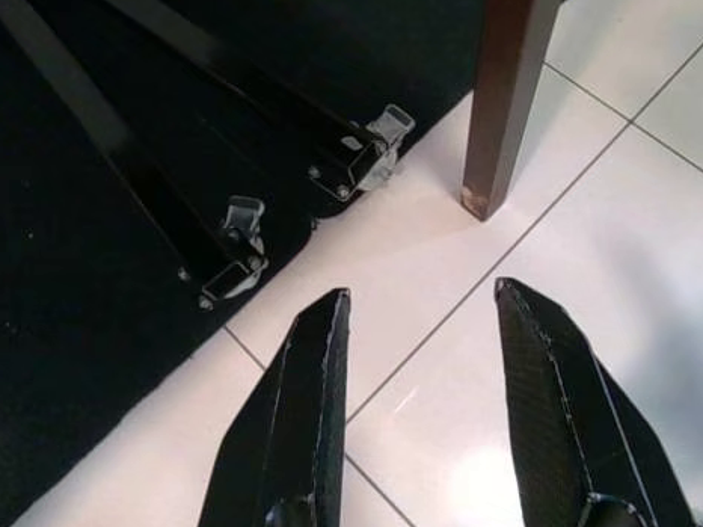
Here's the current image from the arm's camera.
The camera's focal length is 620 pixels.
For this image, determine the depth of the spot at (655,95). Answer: 0.791 m
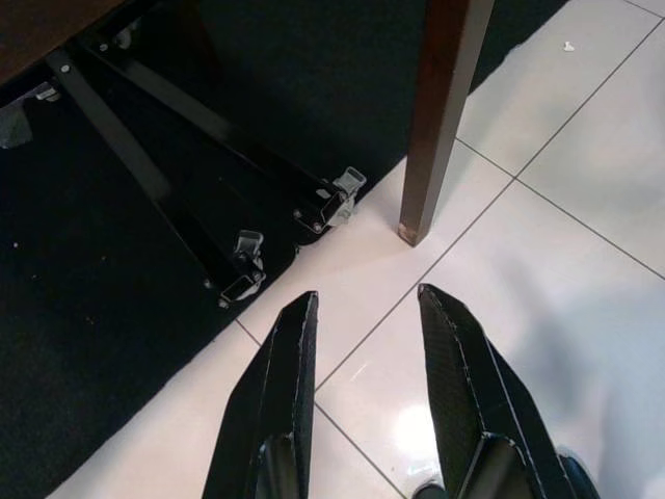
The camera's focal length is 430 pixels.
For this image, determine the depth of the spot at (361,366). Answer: 0.696 m
